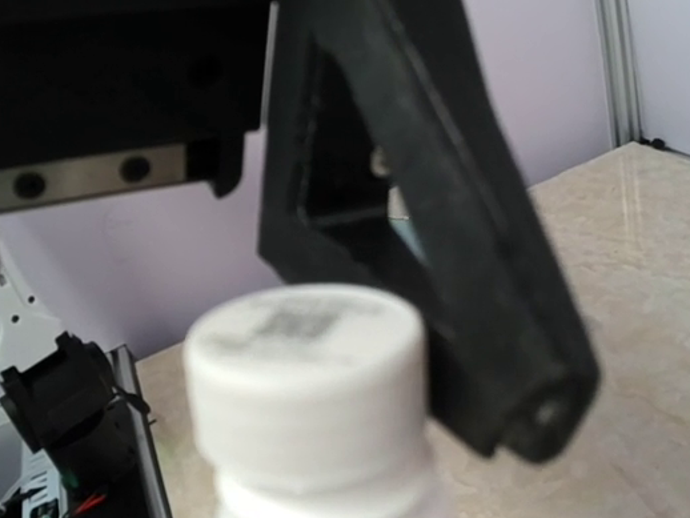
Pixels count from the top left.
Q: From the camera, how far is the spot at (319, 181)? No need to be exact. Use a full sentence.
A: The estimated depth of the spot at (319, 181) from the camera is 108 millimeters.
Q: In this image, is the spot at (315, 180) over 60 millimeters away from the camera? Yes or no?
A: yes
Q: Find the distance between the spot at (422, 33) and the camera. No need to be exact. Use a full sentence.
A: The z-distance from the camera to the spot at (422, 33) is 74 millimeters.
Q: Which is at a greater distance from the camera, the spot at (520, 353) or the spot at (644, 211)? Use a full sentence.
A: From the camera's viewpoint, the farther of the spot at (520, 353) and the spot at (644, 211) is the spot at (644, 211).
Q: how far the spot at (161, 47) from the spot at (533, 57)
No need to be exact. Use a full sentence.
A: From the spot at (161, 47) to the spot at (533, 57) it is 829 millimeters.
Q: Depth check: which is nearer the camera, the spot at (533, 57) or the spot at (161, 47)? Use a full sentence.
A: Of the spot at (533, 57) and the spot at (161, 47), the lower depth value goes to the spot at (161, 47).
